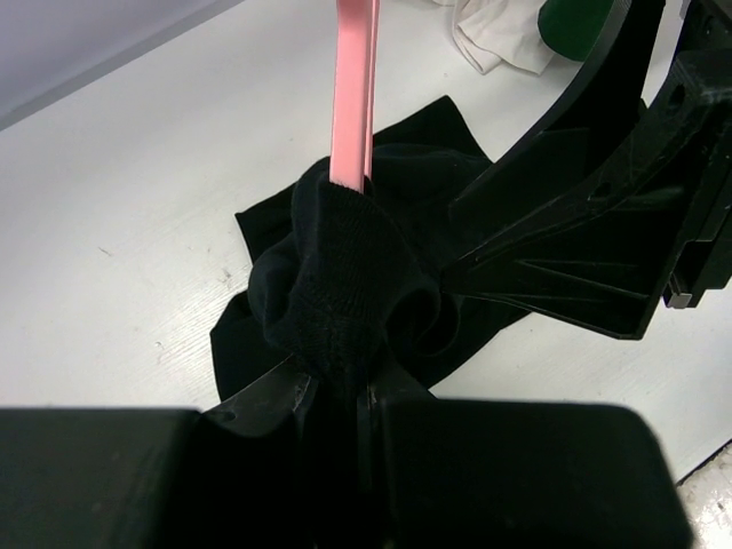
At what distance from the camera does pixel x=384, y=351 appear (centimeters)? 11.5 cm
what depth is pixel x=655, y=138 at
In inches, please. 4.9 in
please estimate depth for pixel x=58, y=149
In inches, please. 19.3 in
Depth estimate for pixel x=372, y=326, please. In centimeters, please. 10.9 cm
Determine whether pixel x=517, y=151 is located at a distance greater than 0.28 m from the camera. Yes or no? no
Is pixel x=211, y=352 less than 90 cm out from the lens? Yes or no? yes
